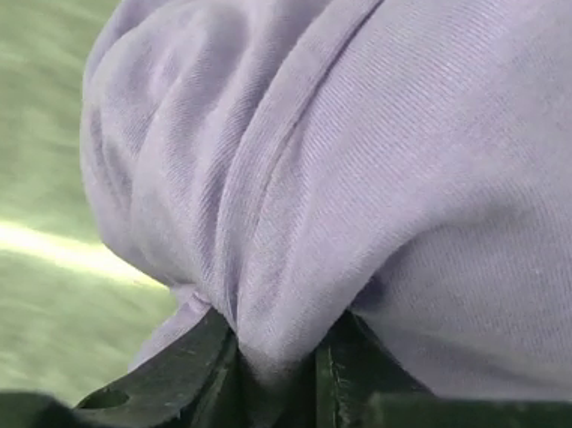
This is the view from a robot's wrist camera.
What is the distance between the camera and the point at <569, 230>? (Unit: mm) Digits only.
108
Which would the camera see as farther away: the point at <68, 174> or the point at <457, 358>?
point at <68, 174>
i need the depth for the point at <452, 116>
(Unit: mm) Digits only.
102
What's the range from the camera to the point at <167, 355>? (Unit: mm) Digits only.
94
